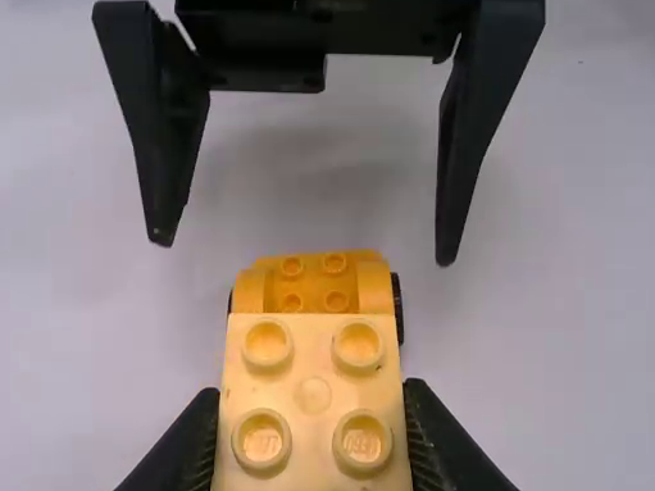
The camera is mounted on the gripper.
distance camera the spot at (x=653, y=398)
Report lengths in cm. Roughly 17.2 cm from the viewpoint.
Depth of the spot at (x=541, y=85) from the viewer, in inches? Maybe 10.4 in.
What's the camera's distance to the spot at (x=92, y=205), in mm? About 247 mm from the camera.
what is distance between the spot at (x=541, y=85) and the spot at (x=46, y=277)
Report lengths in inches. That's roughly 10.4 in.
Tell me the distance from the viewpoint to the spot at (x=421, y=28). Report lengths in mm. About 164 mm from the camera.
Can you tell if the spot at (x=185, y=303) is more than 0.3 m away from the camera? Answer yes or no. no
